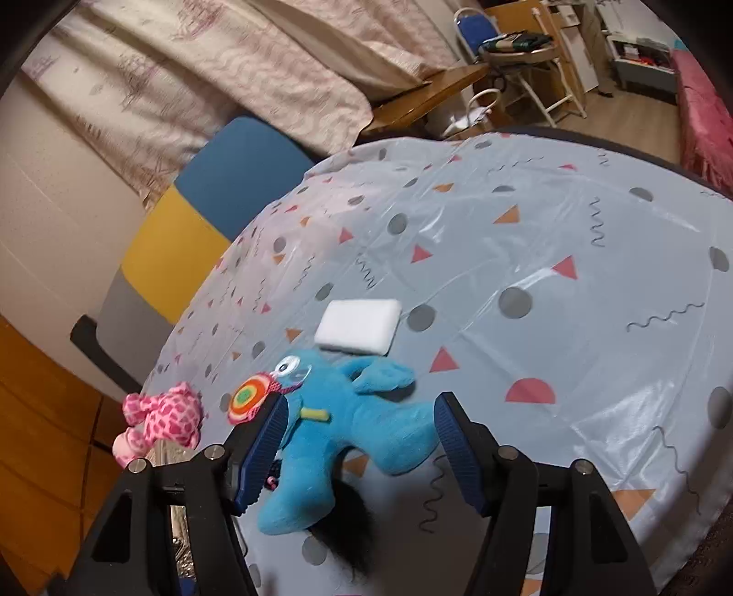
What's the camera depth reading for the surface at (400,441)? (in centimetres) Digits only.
17.6
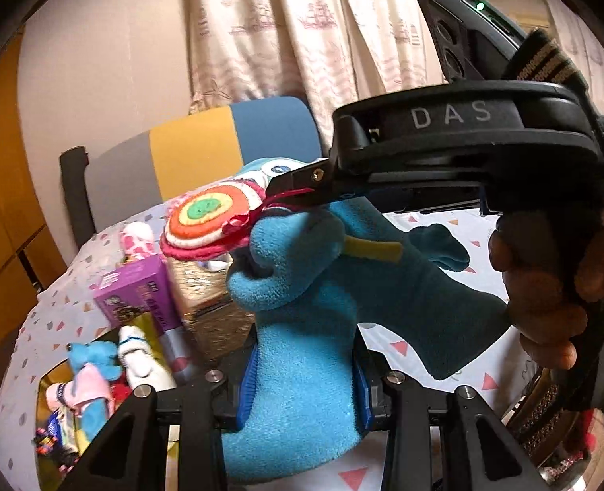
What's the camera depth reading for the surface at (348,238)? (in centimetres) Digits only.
9.7
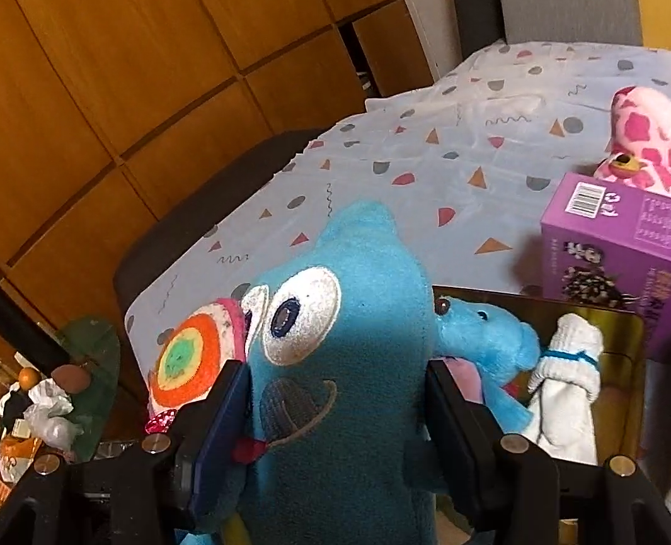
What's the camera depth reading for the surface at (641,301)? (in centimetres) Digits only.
18.5
